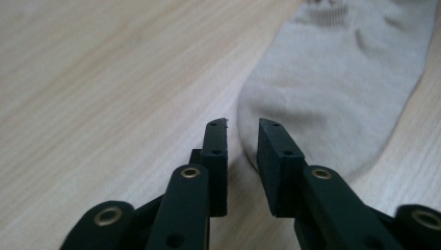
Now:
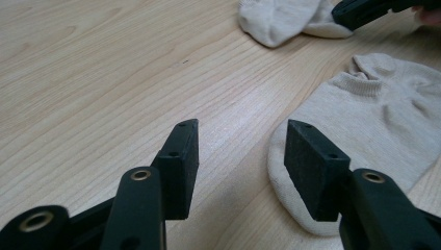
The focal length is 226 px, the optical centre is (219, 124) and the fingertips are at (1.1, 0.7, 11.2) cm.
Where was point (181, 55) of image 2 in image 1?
[134, 31]
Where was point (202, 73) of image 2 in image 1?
[156, 49]
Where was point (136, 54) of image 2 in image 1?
[86, 36]
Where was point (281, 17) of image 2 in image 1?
out of view
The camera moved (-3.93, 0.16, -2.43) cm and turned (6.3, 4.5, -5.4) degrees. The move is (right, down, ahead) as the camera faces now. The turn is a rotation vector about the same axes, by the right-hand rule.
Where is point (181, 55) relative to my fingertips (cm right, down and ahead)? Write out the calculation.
In image 1: (134, 31)
Lens distortion: small
Without the rotation = (134, 31) rotated by (-6.3, -4.5, 5.4) degrees = (125, 48)
Shift in x = 125 - 181 = -56 px
Pixels from centre = 125 - 219 = -94 px
Depth = (focal length · move right - pixels from centre · move ahead) / shift = (226 · (-3.93) - (-94) · (-2.43)) / (-56) = (-888.18 - 228.42) / (-56) = -1116.6 / (-56) = 19.9 cm
Right of the camera = (x - centre x) · depth / focal length = (181 - 219) · 19.9 / 226 = -3.3 cm
Down from the camera = (y - centre y) · depth / focal length = (55 - 124) · 19.9 / 226 = -6.1 cm
From the fingertips = (right, down, depth) - fingertips = (-3.3, -6.1, 19.9) - (1.1, 0.7, 11.2) = (-4.4, -6.8, 8.7) cm
Would closing now pinch that exact spot? no
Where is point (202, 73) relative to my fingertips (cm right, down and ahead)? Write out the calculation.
In image 1: (156, 49)
Lens distortion: small
Without the rotation = (156, 49) rotated by (-6.3, -4.5, 5.4) degrees = (145, 68)
Shift in x = 145 - 202 = -57 px
Pixels from centre = 145 - 219 = -74 px
Depth = (focal length · move right - pixels from centre · move ahead) / shift = (226 · (-3.93) - (-74) · (-2.43)) / (-57) = (-888.18 - 179.82) / (-57) = -1068 / (-57) = 18.7 cm
Right of the camera = (x - centre x) · depth / focal length = (202 - 219) · 18.7 / 226 = -1.4 cm
Down from the camera = (y - centre y) · depth / focal length = (73 - 124) · 18.7 / 226 = -4.2 cm
From the fingertips = (right, down, depth) - fingertips = (-1.4, -4.2, 18.7) - (1.1, 0.7, 11.2) = (-2.5, -4.9, 7.5) cm
Would closing now pinch that exact spot? no
